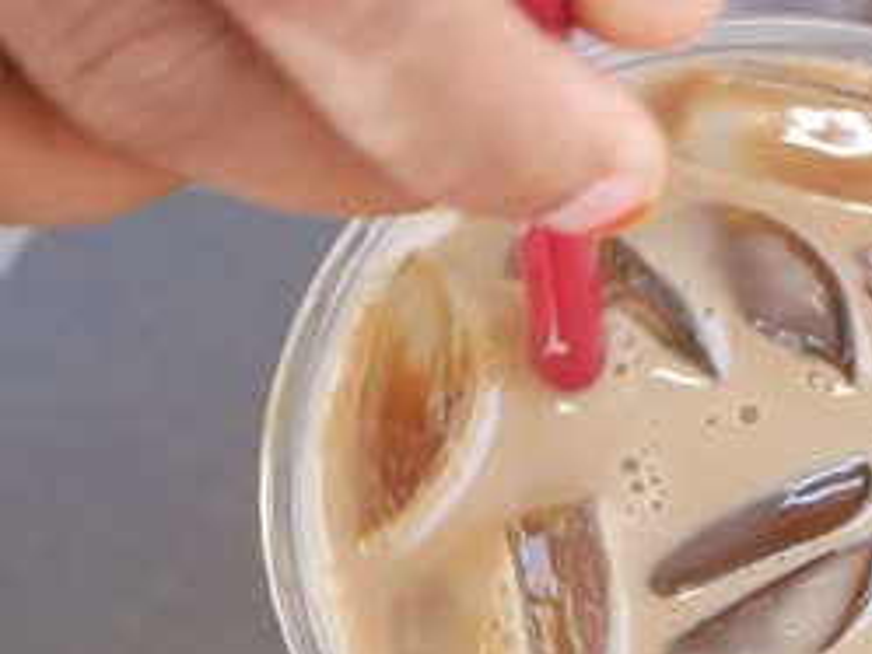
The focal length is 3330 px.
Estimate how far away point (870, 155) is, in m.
0.34
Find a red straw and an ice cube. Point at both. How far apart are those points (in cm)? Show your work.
Red straw: pixel (565, 306), depth ≈ 31.5 cm
Ice cube: pixel (831, 141), depth ≈ 34.1 cm
Difference across the image ≈ 3.1 cm
Depth difference = 34.1 - 31.5 = 2.6 cm
Straight-line distance = √(difference across the image² + depth difference²) = √(3.1² + 2.6²) = 4.0 cm
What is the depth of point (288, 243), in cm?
40.0
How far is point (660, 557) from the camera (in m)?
0.32
